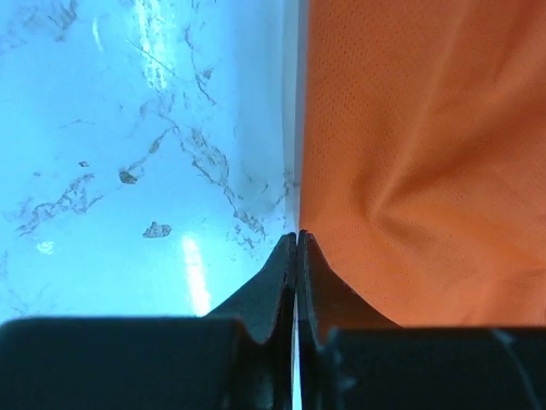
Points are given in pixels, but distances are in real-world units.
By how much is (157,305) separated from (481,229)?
139mm

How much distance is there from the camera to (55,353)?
3.3cm

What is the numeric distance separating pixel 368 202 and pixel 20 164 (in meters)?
0.121

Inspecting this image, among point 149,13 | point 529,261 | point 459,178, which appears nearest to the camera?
point 149,13

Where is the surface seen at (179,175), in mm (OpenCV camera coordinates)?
(-32, -11, 151)

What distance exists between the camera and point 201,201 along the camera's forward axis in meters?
0.158

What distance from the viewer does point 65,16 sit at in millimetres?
120

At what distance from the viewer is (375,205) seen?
0.156 m

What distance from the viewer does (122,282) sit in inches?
7.10

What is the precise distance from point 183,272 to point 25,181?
6.7 cm

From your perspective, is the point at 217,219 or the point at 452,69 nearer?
the point at 452,69

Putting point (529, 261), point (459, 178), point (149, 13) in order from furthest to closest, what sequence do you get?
point (529, 261) > point (459, 178) > point (149, 13)

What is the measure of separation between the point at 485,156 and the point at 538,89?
27 millimetres

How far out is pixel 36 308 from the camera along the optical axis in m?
0.187

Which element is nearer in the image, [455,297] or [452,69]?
[452,69]

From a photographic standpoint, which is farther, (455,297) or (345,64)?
(455,297)

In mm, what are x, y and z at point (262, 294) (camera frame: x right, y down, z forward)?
(-2, 19, 92)

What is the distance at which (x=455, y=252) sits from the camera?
6.72 inches

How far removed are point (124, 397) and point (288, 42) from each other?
0.114 metres

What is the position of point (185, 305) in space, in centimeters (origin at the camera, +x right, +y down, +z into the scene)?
(-3.8, 4.4, 19.0)

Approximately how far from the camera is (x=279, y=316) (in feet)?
0.263

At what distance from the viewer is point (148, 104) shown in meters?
0.136

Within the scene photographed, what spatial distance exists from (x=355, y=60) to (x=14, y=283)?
0.158 m
